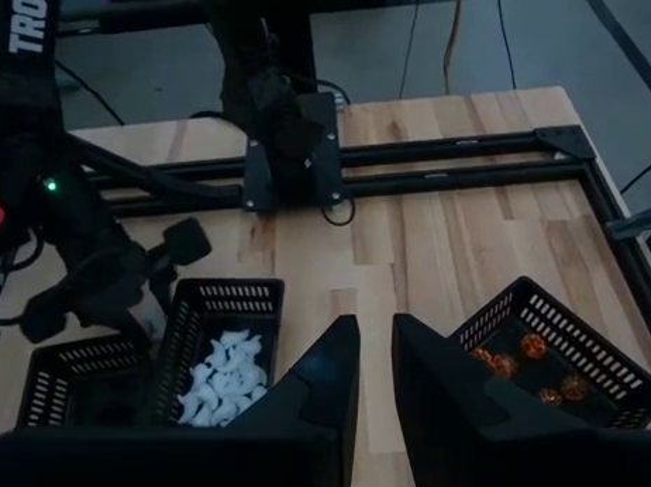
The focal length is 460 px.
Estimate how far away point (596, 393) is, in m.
0.431
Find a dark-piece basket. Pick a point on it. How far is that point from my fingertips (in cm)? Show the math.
Where the fingertips would meet: at (371, 332), depth ≈ 10.9 cm
Dark-piece basket: at (624, 401), depth ≈ 41.6 cm
Forward = object depth − fingertip depth = 41.6 − 10.9 = 30.7 cm
Right of the fingertips ≈ 26.2 cm
Down from the fingertips ≈ 11.7 cm
Total distance = √(forward² + right² + down²) = √(30.7² + 26.2² + 11.7²) = 42.0 cm
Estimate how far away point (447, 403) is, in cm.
6.8
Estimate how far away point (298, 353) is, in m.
0.480
